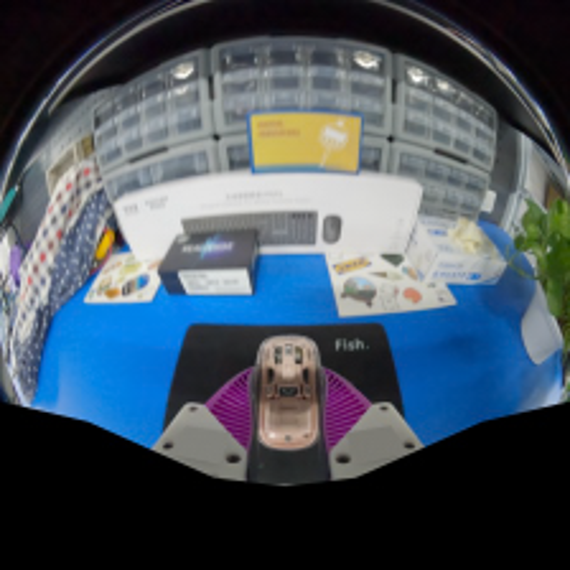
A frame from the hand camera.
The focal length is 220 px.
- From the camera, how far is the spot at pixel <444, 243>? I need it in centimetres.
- Close to 29.0 cm.
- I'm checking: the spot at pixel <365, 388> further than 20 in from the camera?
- No
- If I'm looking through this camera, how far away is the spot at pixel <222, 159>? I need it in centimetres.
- 32.0 cm.
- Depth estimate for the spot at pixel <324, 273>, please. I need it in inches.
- 13.7 in or so.
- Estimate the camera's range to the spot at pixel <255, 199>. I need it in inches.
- Somewhere near 12.3 in.
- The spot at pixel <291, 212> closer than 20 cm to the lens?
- No
